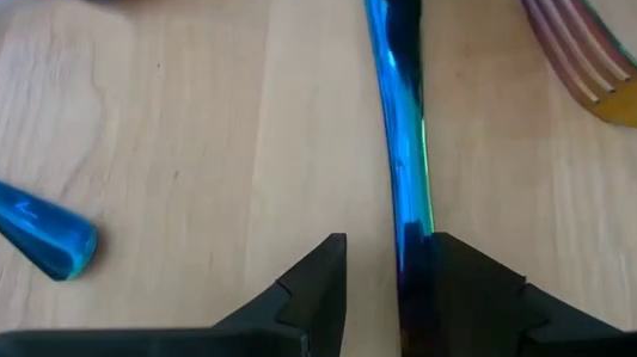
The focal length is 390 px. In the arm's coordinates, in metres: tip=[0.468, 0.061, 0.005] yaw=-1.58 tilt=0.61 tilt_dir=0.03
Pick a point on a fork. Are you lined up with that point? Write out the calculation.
Fork: at (607, 79)
Going straight down, the gripper lands at: (396, 251)
Gap right in the picture ≈ 0.062 m
Gap up in the picture ≈ 0.048 m
Picture right, in the arm's axes = (cos(yaw), sin(yaw)) = (cos(-1.58), sin(-1.58)) = (-0.009, -1.000)
Picture up, in the arm's axes = (-sin(yaw), cos(yaw)) = (1.000, -0.009)
Move = gap right × picture right + gap up × picture up = 0.062 × (-0.009, -1.000) + 0.048 × (1.000, -0.009) = (0.047, -0.062) m
Goal = tip + move = (0.468, 0.061) + (0.047, -0.062) = (0.515, -0.001) m
Distance to move = √(0.047² + (-0.062)²) = 0.078 m
Lined up (within 0.02 m)? 0.078 ≥ 0.02, so no
